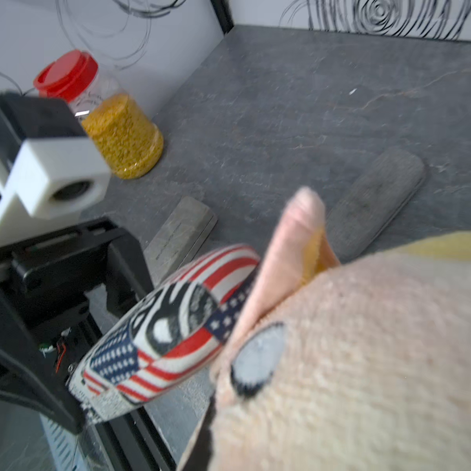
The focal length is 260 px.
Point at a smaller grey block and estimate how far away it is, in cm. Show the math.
Position in the image: (389, 182)
Edge pixels: (351, 185), (391, 219)
Span in pixels = sqrt((391 - 351)^2 + (219 - 185)^2) = 52 px
True span ≈ 6.3 cm
Depth = focal length * true span / span in pixels = 260 * 6.3 / 52 = 31.5 cm
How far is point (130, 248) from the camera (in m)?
0.193
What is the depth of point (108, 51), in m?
0.606
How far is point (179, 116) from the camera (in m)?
0.629
